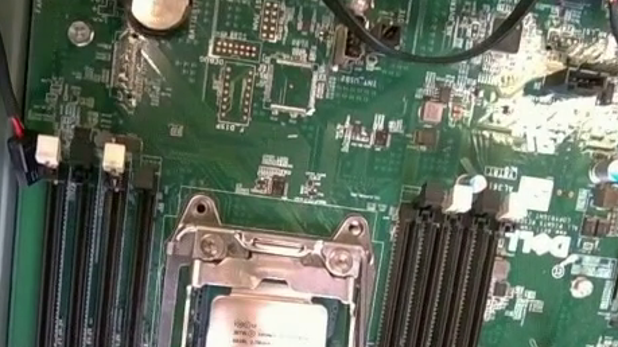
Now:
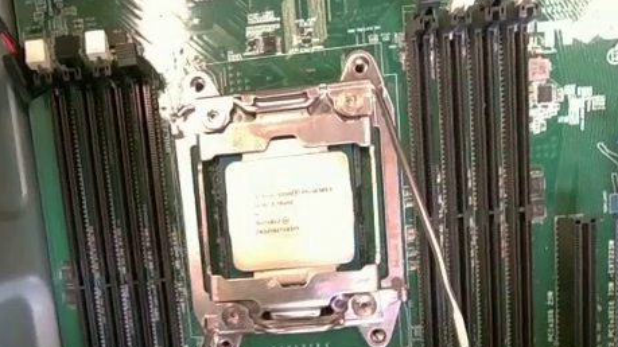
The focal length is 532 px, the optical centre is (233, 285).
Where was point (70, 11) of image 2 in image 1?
[87, 102]
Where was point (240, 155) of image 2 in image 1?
[229, 289]
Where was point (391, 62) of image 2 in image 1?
[381, 231]
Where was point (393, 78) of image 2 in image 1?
[380, 246]
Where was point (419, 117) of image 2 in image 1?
[396, 288]
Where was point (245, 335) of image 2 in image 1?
out of view
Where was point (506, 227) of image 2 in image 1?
out of view
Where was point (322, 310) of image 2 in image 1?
out of view
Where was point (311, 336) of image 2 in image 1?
out of view
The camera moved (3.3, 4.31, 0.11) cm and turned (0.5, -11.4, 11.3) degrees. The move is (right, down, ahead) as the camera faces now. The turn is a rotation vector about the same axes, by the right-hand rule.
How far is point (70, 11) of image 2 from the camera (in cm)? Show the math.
Same point in image 1: (87, 102)
Lens distortion: small
Without the rotation = (87, 102) rotated by (-0.5, 11.4, -11.3) degrees = (165, 135)
Parallax in y = 135 - 11 = 124 px
Pixels from centre = 135 - 285 = -150 px
Depth = (focal length * move down - pixels from centre * move ahead) / parallax = (532 * 4.31 - (-150) * 0.11) / 124 = (2292.92 - (-16.5)) / 124 = 2309.42 / 124 = 18.6 cm
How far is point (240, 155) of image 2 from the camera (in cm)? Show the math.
Same point in image 1: (229, 289)
Lens distortion: small
Without the rotation = (229, 289) rotated by (-0.5, 11.4, -11.3) degrees = (337, 284)
Parallax in y = 284 - 155 = 129 px
Pixels from centre = 284 - 285 = -1 px
Depth = (focal length * move down - pixels from centre * move ahead) / parallax = (532 * 4.31 - (-1) * 0.11) / 129 = (2292.92 - (-0.11)) / 129 = 2293.03 / 129 = 17.8 cm
